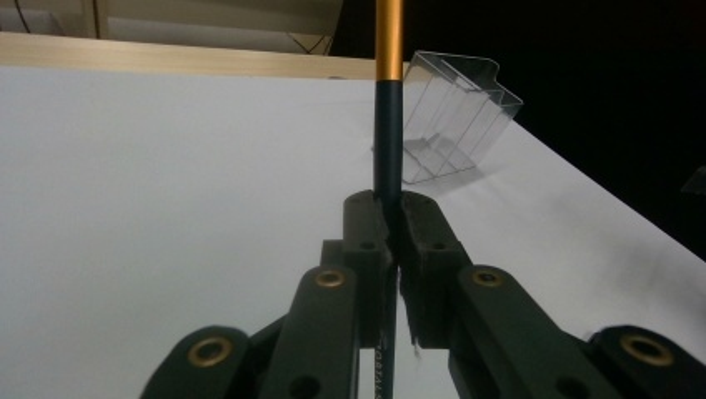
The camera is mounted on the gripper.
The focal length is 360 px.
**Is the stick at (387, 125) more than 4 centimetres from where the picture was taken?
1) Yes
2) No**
1)

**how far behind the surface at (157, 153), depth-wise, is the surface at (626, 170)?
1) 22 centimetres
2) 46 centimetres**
2)

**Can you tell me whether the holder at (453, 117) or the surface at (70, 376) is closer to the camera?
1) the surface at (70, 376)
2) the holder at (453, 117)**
1)

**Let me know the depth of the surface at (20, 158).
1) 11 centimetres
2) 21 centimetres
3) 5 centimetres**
2)

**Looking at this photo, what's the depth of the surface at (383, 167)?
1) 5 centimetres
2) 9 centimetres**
2)

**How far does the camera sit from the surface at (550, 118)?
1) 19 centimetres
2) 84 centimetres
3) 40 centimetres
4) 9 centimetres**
2)

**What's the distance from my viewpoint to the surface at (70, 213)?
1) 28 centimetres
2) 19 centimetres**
2)

